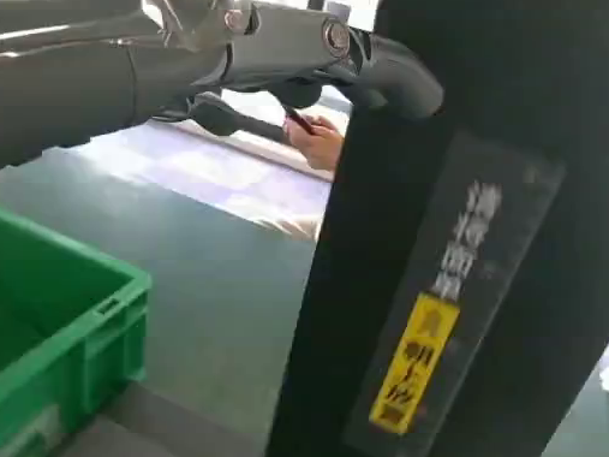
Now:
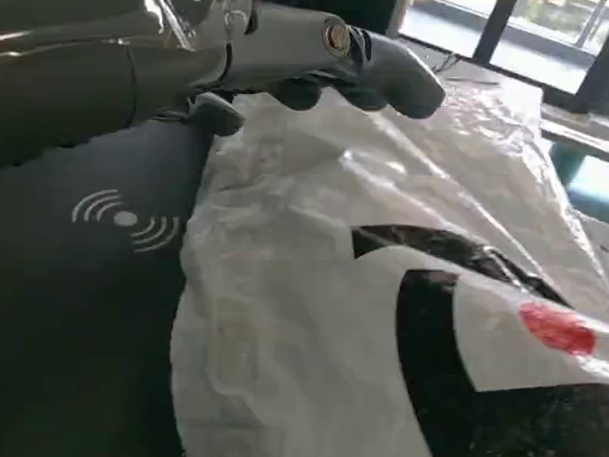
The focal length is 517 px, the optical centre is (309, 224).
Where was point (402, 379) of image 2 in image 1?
out of view
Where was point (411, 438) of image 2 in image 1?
out of view
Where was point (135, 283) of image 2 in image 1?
out of view
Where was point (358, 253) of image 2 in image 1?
out of view
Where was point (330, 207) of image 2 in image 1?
out of view
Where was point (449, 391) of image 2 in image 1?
out of view
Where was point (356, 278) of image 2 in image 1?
out of view
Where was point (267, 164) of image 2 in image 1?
out of view
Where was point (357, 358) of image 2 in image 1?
out of view
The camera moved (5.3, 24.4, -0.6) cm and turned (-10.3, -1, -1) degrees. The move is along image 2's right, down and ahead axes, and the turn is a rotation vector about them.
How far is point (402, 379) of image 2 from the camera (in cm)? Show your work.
Match in image 1: out of view, so can't triangulate
Estimated depth ~ 13.0 cm
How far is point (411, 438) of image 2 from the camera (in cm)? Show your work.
Match in image 1: out of view, so can't triangulate
Estimated depth ~ 12.1 cm
